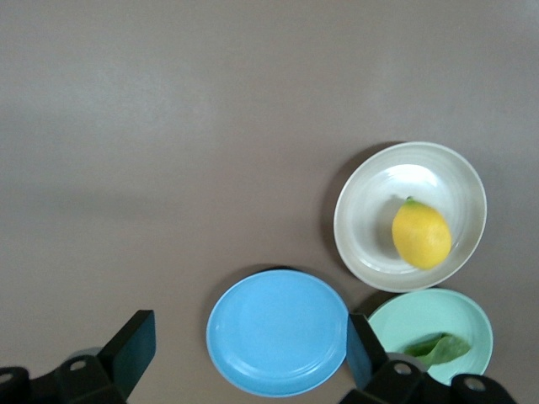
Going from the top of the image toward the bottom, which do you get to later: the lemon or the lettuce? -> the lettuce
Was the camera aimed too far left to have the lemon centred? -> yes
